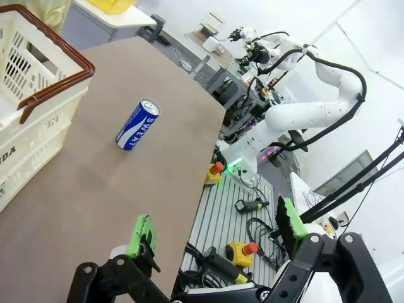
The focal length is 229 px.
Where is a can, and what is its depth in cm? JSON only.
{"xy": [137, 124], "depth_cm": 48.7}
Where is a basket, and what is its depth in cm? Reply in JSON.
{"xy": [38, 95], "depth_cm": 21.1}
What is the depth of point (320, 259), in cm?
9.0
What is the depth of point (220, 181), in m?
0.97
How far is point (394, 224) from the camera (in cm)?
184.6
